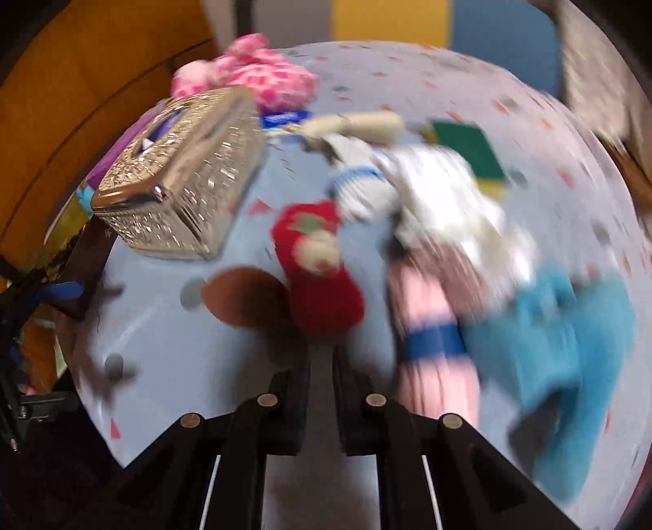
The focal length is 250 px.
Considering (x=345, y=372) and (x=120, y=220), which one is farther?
(x=120, y=220)

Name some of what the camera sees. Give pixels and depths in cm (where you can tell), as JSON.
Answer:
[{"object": "pink spotted plush", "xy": [252, 77], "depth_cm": 23.3}, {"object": "pink sock", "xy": [428, 310], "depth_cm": 13.9}, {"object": "green sponge", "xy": [468, 151], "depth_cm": 20.2}, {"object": "white sock", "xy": [358, 191], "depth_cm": 19.0}, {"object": "blue plush", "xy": [570, 334]}, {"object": "beige roll", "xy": [358, 124], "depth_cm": 22.3}]

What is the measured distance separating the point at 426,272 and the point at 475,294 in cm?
3.4

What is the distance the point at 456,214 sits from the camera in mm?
152

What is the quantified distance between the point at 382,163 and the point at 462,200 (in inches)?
2.70

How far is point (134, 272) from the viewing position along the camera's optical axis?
227 mm

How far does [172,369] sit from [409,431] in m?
0.19

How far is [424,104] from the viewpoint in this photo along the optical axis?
0.29 metres

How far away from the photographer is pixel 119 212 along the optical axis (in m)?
0.15

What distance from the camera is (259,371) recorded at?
169 mm

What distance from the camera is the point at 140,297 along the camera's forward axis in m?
0.21

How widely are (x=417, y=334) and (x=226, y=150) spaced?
20.6 centimetres

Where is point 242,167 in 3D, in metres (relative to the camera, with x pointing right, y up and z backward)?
(-0.076, 0.114, -0.216)

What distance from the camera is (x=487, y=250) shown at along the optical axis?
0.14m

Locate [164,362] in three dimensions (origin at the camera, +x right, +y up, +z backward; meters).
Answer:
(-0.134, -0.067, -0.179)

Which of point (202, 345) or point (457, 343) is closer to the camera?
point (457, 343)

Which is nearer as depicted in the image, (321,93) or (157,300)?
(157,300)

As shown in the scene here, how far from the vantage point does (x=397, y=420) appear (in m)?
0.07
